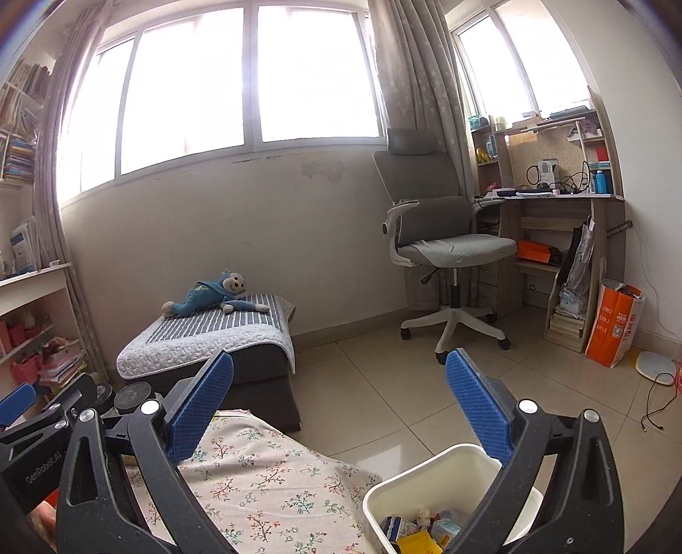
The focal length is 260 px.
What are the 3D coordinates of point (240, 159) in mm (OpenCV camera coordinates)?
(-491, -582, 1125)

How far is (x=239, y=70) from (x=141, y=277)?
48.34 inches

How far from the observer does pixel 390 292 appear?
1.50m

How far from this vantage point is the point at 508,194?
1.04m

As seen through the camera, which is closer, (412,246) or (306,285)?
(412,246)

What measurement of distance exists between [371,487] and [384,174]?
125.6 cm

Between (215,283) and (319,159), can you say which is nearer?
(215,283)

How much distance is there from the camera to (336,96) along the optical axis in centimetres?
124.2

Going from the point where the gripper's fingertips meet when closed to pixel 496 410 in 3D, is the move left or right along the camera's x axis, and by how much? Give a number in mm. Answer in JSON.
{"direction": "right", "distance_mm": 51}

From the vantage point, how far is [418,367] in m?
1.05

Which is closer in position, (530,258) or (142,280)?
(142,280)

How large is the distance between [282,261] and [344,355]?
0.56 metres

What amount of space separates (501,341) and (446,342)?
0.28m

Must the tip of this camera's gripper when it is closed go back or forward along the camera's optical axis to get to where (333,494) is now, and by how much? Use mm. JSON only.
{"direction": "forward", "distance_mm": 172}

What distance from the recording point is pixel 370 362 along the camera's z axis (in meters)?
1.15

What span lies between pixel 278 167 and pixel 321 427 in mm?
1148

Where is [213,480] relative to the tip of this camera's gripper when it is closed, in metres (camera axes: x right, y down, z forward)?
(-0.227, 0.320, 0.190)

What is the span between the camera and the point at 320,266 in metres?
1.34

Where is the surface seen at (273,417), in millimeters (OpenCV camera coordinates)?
(-211, 431, 719)

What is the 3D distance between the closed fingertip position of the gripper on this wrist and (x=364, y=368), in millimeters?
1058

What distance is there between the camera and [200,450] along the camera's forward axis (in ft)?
1.26

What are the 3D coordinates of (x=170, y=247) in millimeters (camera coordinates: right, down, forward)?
(-827, -151, 1079)

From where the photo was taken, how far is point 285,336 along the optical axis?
2.552 feet

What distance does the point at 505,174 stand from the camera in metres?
1.36

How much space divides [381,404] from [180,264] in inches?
42.84
